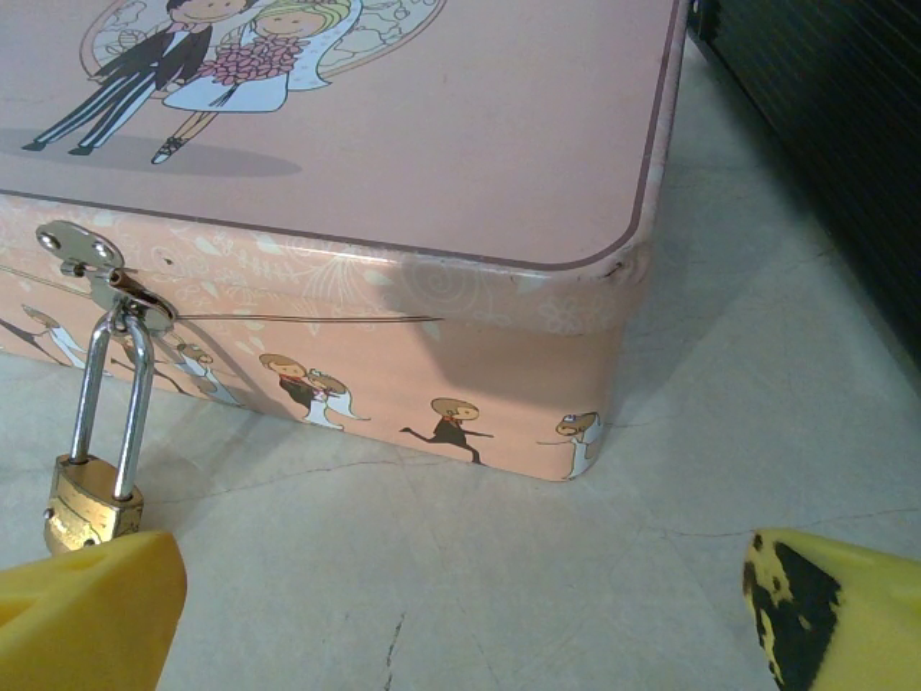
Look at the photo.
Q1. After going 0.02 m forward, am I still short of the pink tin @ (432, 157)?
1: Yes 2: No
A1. 1

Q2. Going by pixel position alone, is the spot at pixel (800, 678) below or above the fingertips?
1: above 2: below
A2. 2

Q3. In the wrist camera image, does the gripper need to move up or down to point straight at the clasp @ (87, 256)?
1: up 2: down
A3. 1

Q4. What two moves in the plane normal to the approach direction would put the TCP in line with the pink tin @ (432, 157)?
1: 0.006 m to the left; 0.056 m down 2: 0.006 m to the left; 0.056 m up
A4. 2

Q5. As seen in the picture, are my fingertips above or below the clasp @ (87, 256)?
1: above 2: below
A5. 2

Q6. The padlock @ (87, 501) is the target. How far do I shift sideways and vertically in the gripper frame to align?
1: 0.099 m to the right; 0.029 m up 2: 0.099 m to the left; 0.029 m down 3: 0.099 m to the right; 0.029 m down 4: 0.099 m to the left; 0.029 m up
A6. 2

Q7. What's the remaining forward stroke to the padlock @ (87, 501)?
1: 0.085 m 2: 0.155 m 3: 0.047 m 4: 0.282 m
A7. 3

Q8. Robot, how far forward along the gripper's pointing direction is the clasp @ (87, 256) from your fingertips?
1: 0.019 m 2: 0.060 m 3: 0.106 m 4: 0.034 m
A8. 2

